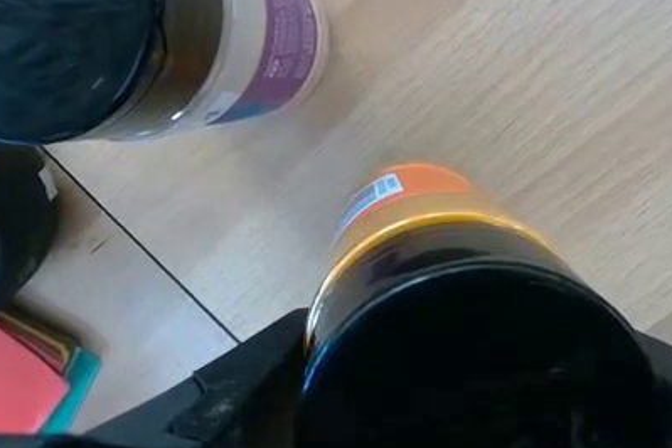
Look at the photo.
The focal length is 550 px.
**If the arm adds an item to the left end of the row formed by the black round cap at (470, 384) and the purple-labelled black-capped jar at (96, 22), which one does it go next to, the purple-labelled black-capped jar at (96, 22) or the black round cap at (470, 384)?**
the purple-labelled black-capped jar

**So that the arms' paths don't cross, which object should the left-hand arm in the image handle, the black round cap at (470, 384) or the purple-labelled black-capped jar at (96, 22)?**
the purple-labelled black-capped jar

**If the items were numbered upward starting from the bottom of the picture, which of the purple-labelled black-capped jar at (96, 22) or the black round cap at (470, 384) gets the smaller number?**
the black round cap

